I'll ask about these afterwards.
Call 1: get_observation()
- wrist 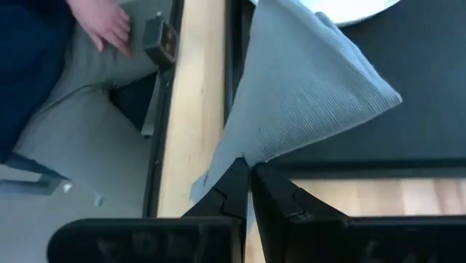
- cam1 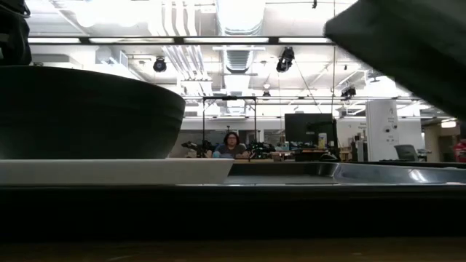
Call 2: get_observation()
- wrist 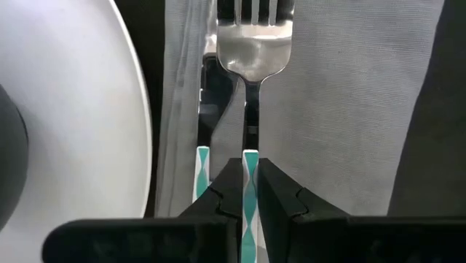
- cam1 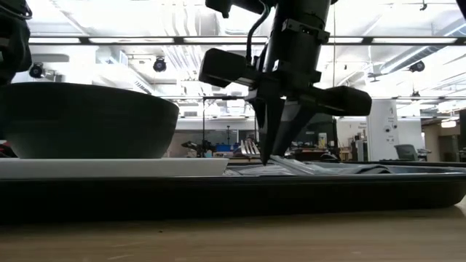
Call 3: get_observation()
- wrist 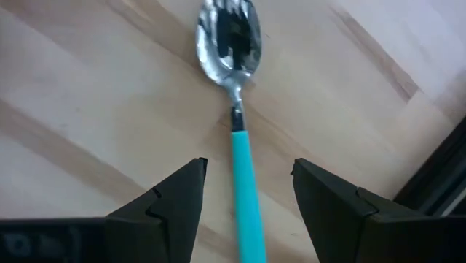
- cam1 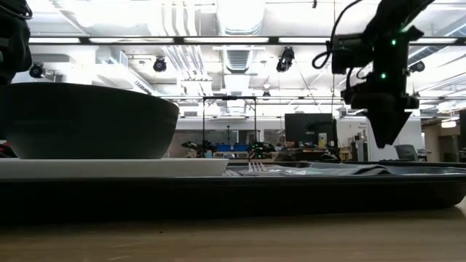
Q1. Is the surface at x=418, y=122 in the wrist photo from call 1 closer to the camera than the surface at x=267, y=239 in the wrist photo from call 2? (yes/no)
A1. No

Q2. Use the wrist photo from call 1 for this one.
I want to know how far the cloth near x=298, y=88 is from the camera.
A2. 11.0 cm

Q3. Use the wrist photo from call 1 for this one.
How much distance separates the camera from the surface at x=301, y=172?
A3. 25.9 cm

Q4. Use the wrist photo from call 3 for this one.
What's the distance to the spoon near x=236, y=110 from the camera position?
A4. 15.3 cm

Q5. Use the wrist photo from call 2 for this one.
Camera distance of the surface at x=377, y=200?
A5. 11.9 cm

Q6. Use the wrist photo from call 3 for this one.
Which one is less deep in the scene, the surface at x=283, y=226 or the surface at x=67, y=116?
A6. The surface at x=67, y=116

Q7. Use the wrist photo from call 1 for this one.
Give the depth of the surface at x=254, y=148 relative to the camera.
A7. 11.2 cm

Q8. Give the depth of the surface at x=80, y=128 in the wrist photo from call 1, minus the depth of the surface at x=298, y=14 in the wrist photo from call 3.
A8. 42.6 cm

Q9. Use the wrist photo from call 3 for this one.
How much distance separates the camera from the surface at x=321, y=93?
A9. 16.5 cm

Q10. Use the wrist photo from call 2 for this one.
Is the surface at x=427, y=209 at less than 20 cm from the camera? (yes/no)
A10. Yes

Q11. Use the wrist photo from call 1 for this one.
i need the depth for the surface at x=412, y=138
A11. 25.7 cm

